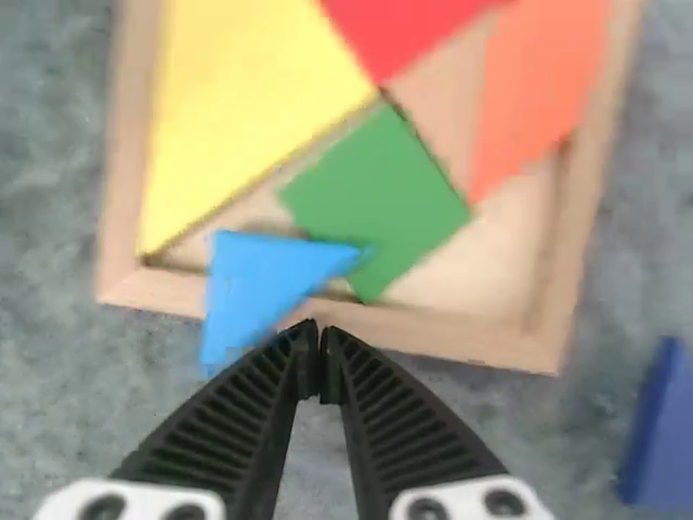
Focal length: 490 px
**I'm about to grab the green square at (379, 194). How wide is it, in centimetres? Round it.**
3 cm or so.

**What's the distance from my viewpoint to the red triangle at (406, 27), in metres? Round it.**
Its depth is about 0.12 m.

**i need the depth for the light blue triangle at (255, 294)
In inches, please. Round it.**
Approximately 5 in.

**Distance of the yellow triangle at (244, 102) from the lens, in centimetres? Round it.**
Somewhere near 12 cm.

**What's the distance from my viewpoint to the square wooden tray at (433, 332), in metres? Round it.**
0.13 m from the camera.

